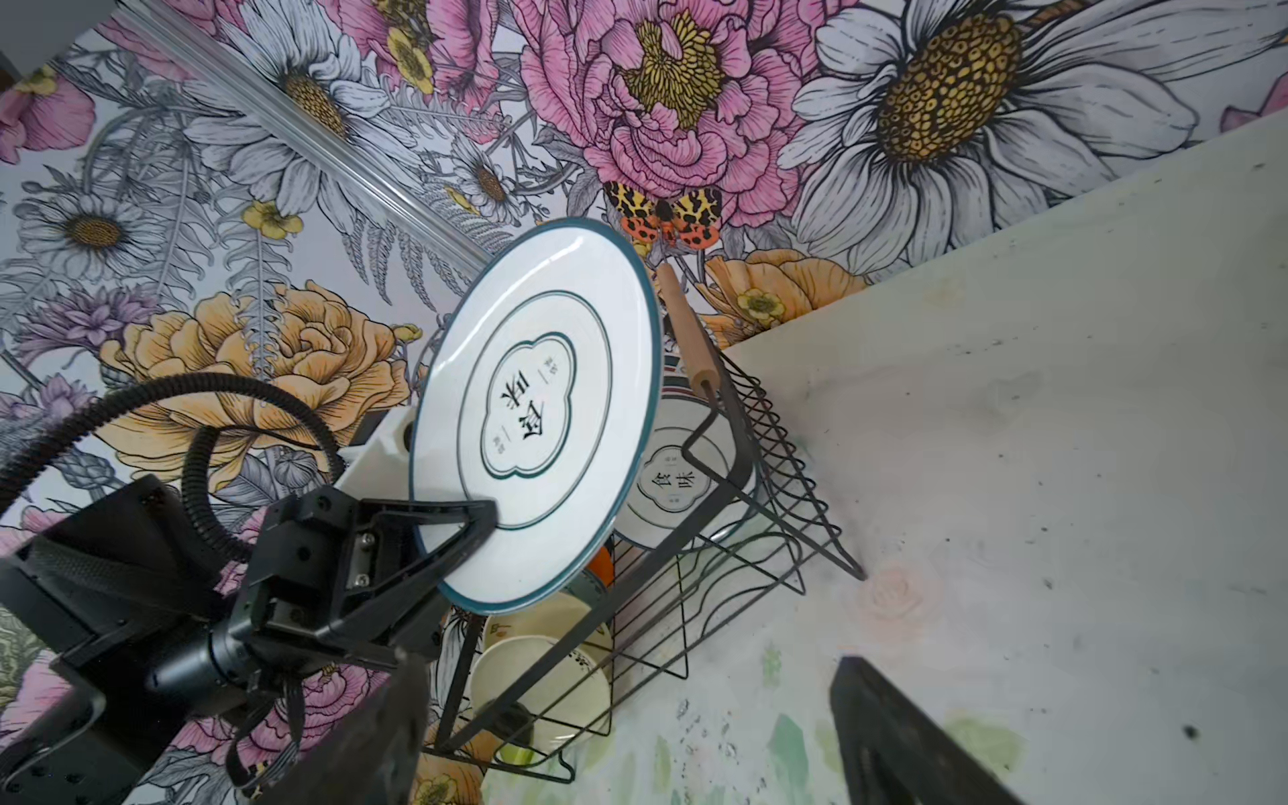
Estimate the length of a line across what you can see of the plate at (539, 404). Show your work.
True size ≈ 17.5 cm
Opposite edges: (464, 608), (604, 225)
Size in pixels = sqrt((604 - 464)^2 + (608 - 225)^2) = 408 px
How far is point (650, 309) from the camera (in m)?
0.17
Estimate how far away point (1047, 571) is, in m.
0.25
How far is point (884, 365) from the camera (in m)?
0.43
